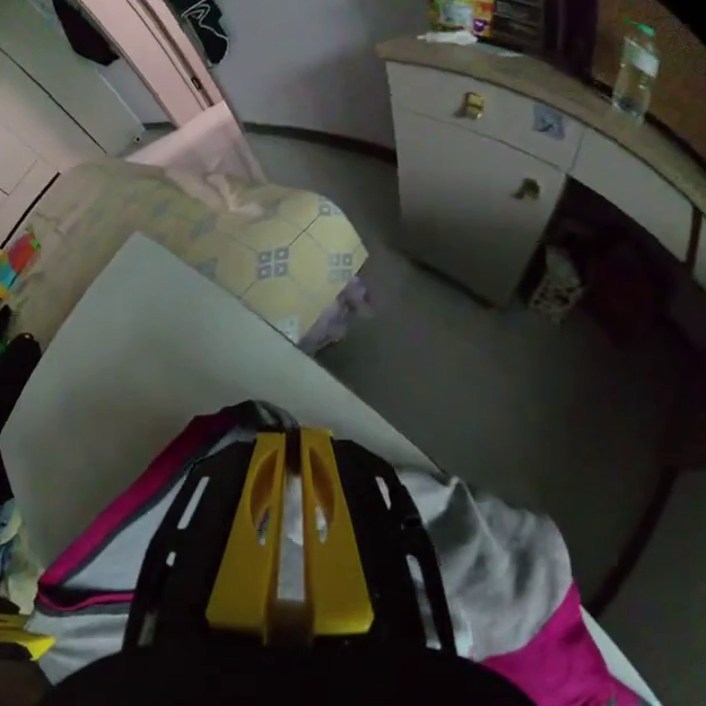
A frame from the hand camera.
the spot at column 510, row 364 distance to camera - 1.3 meters
line length the spot at column 495, row 398 to the spot at column 372, row 337 - 0.6 meters
the spot at column 372, row 337 range from camera - 1.4 meters
farther from camera (the spot at column 495, row 398 vs the spot at column 485, row 186) - the spot at column 495, row 398
estimated 3D distance, the spot at column 485, row 186 to the spot at column 506, row 479 - 1.0 meters
est. distance the spot at column 510, row 364 to the spot at column 505, row 224 - 0.6 meters
viewer distance to the spot at column 505, row 224 - 1.0 meters
